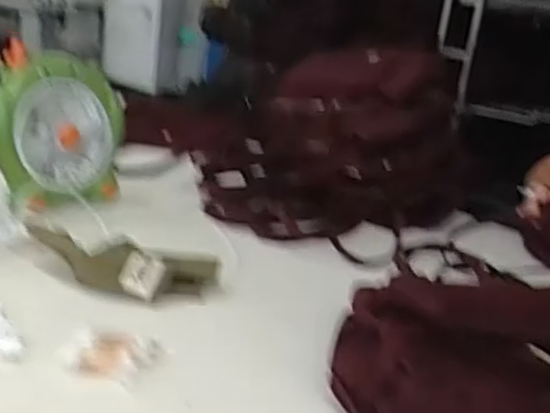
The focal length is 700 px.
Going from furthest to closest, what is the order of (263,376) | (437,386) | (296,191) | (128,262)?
(296,191)
(128,262)
(263,376)
(437,386)

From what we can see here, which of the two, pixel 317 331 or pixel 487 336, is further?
pixel 317 331

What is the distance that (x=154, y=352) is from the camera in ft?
2.68

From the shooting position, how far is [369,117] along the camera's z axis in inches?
53.47

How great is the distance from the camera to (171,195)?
54.55 inches

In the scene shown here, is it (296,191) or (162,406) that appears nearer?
(162,406)

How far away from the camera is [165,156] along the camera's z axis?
1.60 meters

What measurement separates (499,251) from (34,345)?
0.80m

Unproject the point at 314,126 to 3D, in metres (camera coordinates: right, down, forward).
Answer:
(0.079, -0.158, 1.381)

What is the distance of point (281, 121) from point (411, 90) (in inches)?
10.71

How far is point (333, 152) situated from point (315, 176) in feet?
0.20

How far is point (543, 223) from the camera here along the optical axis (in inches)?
52.72

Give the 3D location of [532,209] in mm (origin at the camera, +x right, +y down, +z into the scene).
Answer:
(502, 5, 1327)

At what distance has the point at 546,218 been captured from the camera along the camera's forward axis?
1332mm

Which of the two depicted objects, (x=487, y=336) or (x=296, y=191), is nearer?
(x=487, y=336)

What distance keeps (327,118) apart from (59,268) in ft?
1.99

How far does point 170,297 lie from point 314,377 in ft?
0.92

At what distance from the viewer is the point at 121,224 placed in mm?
1215

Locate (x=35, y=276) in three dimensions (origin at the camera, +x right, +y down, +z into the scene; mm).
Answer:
(-326, 96, 974)

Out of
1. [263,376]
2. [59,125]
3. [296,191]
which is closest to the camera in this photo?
[263,376]

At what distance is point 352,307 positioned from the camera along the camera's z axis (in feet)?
3.00

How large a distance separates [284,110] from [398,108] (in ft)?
0.78

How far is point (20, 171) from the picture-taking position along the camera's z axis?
1.15 meters
